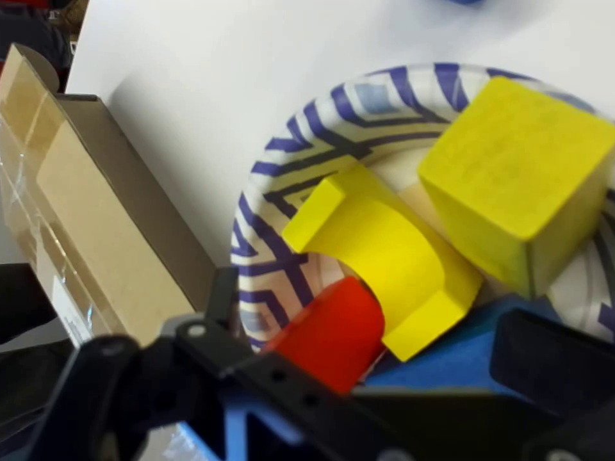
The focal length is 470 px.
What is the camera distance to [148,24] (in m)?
0.26

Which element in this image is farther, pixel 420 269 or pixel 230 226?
pixel 230 226

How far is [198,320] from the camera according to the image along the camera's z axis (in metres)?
0.12

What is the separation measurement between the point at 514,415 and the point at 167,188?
0.783 feet

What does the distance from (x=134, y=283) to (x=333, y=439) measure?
16.4 cm

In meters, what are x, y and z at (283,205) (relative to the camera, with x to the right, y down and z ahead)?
(-0.009, -0.010, 0.178)

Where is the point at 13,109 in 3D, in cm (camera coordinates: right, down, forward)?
(-16.3, -6.7, 25.0)

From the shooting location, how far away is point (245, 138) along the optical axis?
237mm

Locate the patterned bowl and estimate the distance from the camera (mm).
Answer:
(310, 141), 162 mm

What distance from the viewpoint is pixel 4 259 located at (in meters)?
1.37

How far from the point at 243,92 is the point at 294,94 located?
0.03 metres

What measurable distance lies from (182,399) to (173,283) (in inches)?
3.74

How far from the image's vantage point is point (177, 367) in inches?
4.30

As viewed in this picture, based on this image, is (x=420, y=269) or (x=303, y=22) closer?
(x=420, y=269)

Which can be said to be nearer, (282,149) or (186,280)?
(282,149)

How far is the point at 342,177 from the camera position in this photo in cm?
16.9

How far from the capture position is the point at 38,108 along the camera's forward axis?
0.24 metres

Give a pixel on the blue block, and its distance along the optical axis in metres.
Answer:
(448, 358), 0.159 metres

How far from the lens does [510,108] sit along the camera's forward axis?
10.4 cm

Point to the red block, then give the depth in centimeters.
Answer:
[336, 333], 16.8 centimeters
